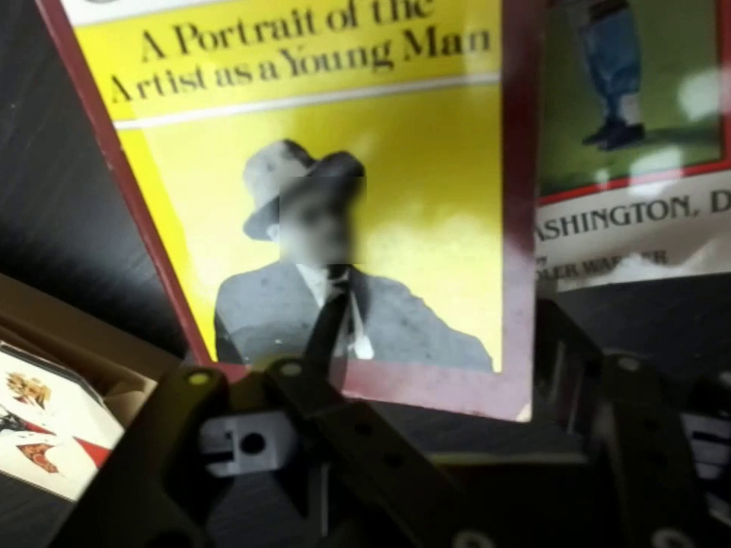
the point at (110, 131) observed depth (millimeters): 134
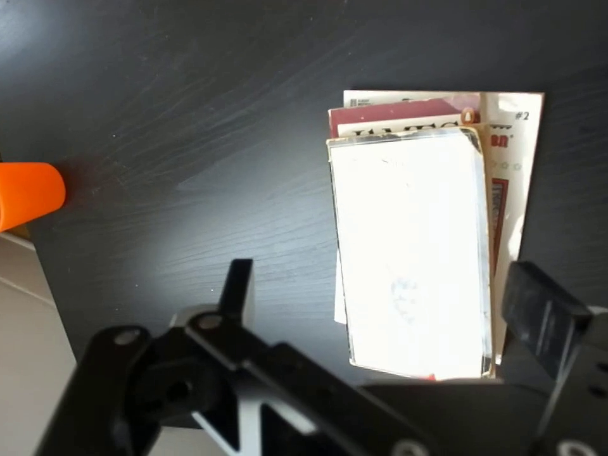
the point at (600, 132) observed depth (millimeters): 293
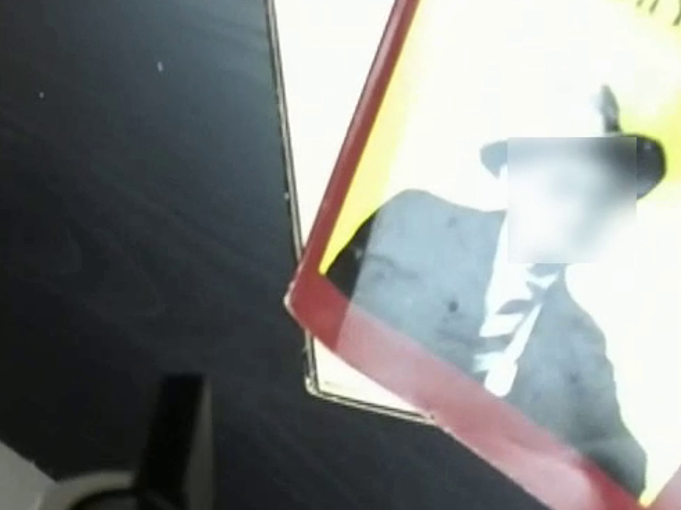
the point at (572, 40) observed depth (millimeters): 196
